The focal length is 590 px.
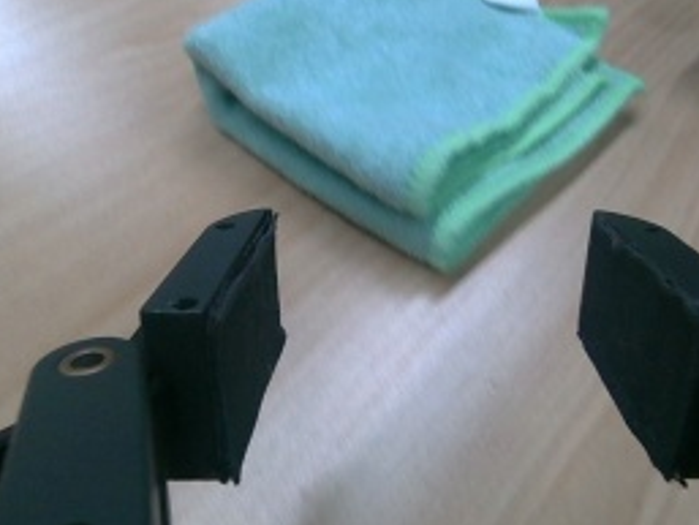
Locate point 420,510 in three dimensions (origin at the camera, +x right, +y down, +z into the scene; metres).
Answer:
(0.017, 0.058, 0.136)

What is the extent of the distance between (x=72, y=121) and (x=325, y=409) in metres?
0.15

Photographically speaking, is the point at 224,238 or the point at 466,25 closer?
the point at 224,238

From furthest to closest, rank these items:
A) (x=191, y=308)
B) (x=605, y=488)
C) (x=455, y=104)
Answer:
(x=455, y=104), (x=605, y=488), (x=191, y=308)

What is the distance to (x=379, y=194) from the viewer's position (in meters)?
0.17

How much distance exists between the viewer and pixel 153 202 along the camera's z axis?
19.5 cm

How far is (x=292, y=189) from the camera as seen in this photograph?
0.649 ft

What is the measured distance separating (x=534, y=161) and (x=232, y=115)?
0.334 feet

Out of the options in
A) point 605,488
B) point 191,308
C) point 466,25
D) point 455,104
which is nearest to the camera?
point 191,308

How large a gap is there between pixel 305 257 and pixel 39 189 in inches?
3.68

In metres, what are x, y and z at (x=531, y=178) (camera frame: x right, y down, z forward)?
(0.058, -0.027, 0.182)

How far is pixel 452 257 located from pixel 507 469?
0.193ft

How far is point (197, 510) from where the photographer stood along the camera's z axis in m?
0.14

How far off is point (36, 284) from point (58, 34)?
5.18 inches

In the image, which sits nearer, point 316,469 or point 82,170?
point 316,469

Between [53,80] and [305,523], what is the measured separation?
0.19 m

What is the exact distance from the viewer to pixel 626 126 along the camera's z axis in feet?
0.70

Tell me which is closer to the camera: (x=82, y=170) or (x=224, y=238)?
(x=224, y=238)

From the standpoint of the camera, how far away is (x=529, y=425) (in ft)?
0.48

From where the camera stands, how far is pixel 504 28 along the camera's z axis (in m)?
0.22

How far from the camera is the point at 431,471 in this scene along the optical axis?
141 mm

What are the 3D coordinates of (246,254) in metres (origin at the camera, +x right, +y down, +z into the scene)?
(-0.016, -0.001, 0.091)

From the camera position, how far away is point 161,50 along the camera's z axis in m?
0.25
